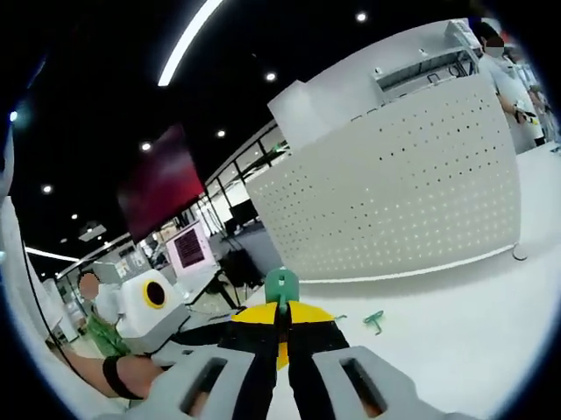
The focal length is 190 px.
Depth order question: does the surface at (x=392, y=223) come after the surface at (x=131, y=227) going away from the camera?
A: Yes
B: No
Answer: B: No
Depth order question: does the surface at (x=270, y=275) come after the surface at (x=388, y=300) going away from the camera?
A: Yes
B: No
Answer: B: No
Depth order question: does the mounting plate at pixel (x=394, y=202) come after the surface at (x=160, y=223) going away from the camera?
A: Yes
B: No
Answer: B: No
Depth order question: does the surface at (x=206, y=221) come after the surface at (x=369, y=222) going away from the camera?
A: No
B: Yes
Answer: B: Yes
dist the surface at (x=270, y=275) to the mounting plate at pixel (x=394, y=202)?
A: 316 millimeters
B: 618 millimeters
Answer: A: 316 millimeters
